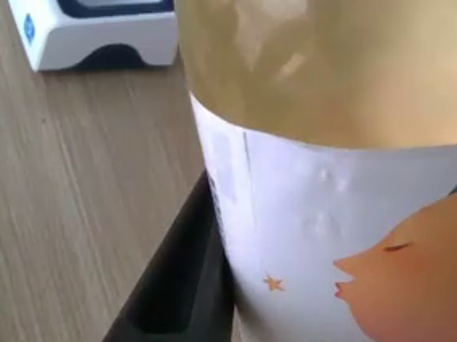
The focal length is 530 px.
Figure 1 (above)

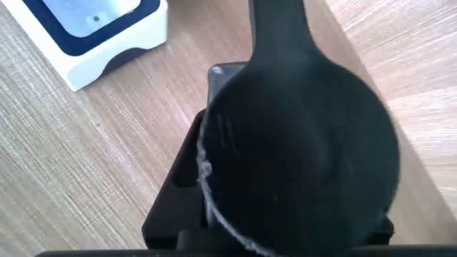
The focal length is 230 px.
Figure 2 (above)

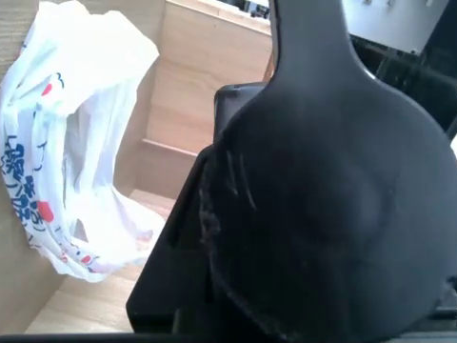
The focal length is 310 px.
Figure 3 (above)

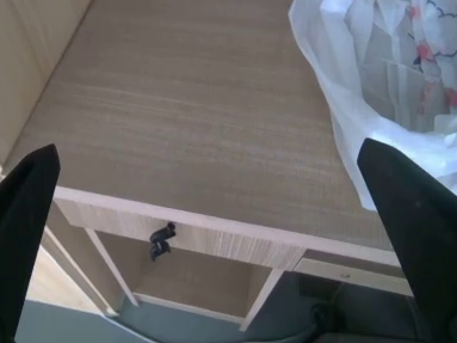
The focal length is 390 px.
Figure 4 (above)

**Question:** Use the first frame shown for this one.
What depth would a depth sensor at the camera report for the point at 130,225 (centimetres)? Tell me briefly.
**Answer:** Approximately 39.6 centimetres.

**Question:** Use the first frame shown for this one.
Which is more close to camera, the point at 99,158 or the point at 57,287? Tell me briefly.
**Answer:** Looks like the point at 57,287.

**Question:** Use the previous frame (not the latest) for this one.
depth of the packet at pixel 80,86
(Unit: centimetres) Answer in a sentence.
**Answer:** Its depth is about 29.4 centimetres.

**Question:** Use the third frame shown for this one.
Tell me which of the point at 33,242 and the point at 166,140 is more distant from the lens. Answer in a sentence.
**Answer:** The point at 166,140 is the farther one.

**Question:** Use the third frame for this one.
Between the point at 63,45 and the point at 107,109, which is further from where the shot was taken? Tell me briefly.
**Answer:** The point at 107,109, by depth.

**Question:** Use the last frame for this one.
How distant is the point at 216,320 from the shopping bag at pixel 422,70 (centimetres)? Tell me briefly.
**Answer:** Close to 73.0 centimetres.

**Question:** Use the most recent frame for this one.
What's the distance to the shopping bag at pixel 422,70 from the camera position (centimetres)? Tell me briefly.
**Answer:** Roughly 44.8 centimetres from the viewpoint.

